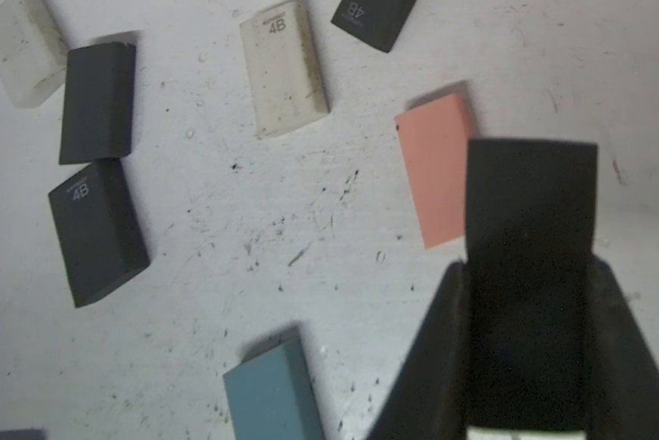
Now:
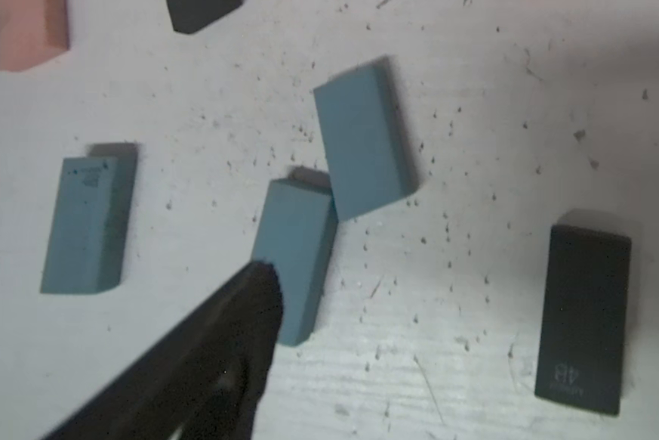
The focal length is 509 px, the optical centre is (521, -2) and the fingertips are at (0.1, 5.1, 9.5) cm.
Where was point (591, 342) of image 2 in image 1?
out of view
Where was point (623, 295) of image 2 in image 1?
out of view
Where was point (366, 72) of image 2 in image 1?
[276, 348]
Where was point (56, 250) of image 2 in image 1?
out of view
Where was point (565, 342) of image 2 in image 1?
out of view
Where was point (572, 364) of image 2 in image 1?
out of view
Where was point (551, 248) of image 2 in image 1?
out of view
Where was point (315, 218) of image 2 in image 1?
out of view
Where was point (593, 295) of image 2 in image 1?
out of view
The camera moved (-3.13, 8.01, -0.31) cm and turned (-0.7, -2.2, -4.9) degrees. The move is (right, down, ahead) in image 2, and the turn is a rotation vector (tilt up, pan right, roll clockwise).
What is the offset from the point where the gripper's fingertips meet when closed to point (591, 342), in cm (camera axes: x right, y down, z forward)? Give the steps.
In image 1: out of view, so can't triangulate
Estimated depth: about 15.0 cm
Right of the camera: about 2.1 cm
Down from the camera: about 9.5 cm
From the fingertips = (right, down, depth) - fingertips = (2.1, 9.5, 15.0) - (0.1, 5.1, 9.5) = (2.0, 4.4, 5.5) cm
Between the fingers? no
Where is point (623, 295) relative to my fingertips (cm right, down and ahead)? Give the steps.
In image 1: out of view, so can't triangulate
Estimated depth: about 15.2 cm
Right of the camera: about 3.1 cm
Down from the camera: about 8.3 cm
From the fingertips = (right, down, depth) - fingertips = (3.1, 8.3, 15.2) - (0.1, 5.1, 9.5) = (3.0, 3.2, 5.7) cm
Between the fingers? no
